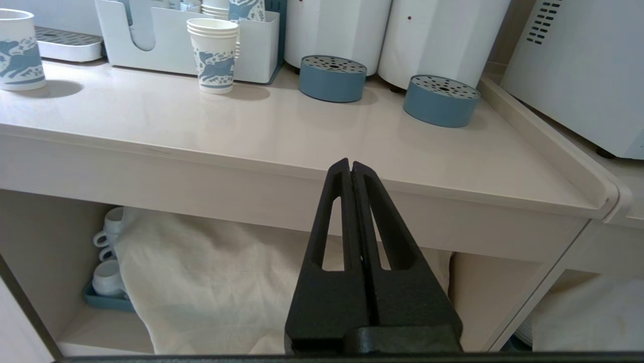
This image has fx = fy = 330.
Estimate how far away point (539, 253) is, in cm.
43.9
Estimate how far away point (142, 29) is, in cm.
53.9
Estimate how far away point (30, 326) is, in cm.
61.6
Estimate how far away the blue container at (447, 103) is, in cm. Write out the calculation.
Actual size ≈ 11.3 cm
Edges: (406, 92), (473, 110)
Apparent size = √((473 − 406)² + (110 − 92)²) = 69 px
Distance = focal length × actual size ÷ apparent size = 330 × 11.3 ÷ 69 = 54.0 cm
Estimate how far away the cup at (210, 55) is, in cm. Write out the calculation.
Actual size ≈ 5.9 cm
Edges: (194, 55), (234, 55)
Apparent size = 234 − 194 = 40 px
Distance = focal length × actual size ÷ apparent size = 330 × 5.9 ÷ 40 = 48.7 cm
